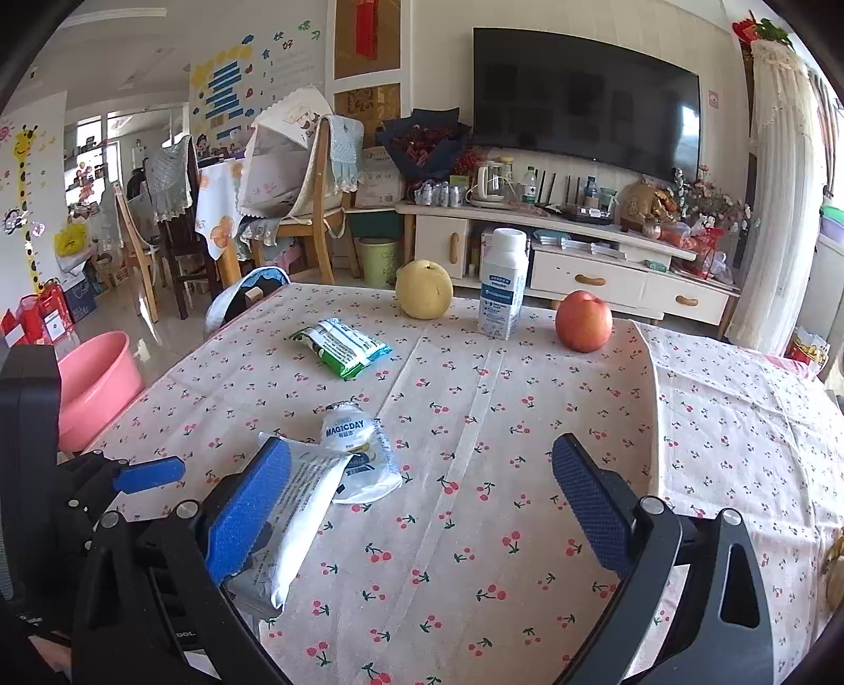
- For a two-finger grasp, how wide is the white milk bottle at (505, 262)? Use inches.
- Around 2.1 in
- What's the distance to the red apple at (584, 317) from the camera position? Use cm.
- Around 36.0 cm
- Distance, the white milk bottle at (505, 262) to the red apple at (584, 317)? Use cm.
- Around 11.8 cm
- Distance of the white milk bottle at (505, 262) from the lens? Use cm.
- Around 35.7 cm
